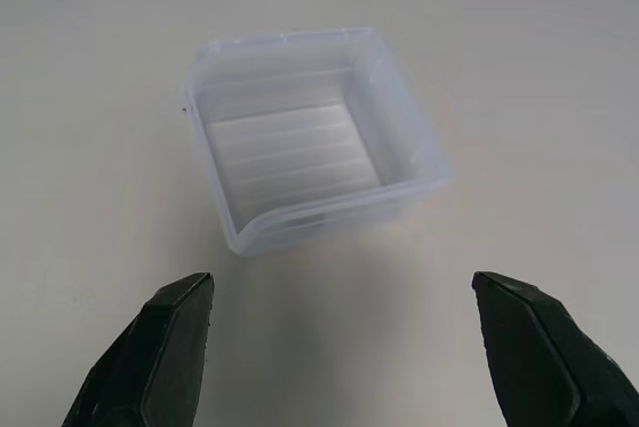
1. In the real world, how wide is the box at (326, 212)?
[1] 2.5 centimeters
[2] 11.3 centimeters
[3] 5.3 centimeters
2
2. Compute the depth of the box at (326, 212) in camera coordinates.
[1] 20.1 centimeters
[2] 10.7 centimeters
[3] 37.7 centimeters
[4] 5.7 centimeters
1
